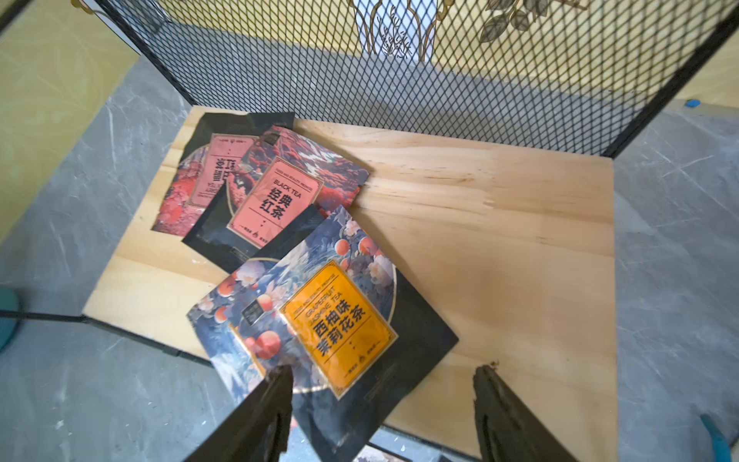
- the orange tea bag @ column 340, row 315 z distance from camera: 13 cm
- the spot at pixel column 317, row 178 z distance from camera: 16 cm
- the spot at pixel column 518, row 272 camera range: 13 cm
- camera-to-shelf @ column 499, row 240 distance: 14 cm
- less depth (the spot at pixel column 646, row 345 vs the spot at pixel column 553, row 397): the spot at pixel column 553, row 397
